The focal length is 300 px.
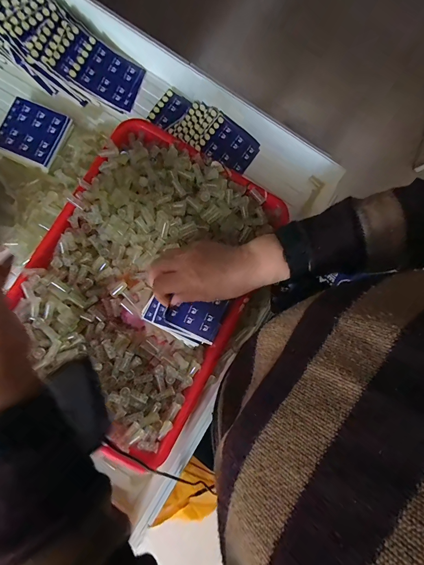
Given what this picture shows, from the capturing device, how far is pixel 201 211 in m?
0.396

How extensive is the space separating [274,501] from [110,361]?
269 mm

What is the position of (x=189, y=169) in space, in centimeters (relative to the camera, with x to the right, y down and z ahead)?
(-3.0, -15.0, 39.7)

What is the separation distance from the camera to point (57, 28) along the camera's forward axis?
0.423m

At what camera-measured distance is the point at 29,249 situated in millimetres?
405

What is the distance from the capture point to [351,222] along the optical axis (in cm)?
30.7

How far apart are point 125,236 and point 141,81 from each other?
0.259 metres

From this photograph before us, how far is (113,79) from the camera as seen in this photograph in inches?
17.67

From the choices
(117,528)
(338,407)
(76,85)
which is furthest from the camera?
(76,85)

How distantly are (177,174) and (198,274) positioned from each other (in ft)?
0.505

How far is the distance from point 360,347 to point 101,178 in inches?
13.80

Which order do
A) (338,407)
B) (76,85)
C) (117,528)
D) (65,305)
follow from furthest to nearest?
(76,85)
(65,305)
(117,528)
(338,407)

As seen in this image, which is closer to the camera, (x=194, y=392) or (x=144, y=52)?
(x=194, y=392)

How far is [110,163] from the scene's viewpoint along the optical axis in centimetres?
37.9

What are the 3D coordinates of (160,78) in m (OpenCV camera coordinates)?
(-0.080, -0.320, 0.469)

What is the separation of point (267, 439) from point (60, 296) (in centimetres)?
29.9

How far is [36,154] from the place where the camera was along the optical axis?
1.364ft

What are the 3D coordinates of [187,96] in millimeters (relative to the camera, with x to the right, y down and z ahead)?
(-39, -296, 477)

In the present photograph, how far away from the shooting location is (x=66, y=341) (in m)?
0.369

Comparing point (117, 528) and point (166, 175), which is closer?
point (117, 528)

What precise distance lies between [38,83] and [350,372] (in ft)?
1.786

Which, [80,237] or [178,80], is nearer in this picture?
[80,237]

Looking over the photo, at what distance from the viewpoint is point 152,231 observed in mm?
396
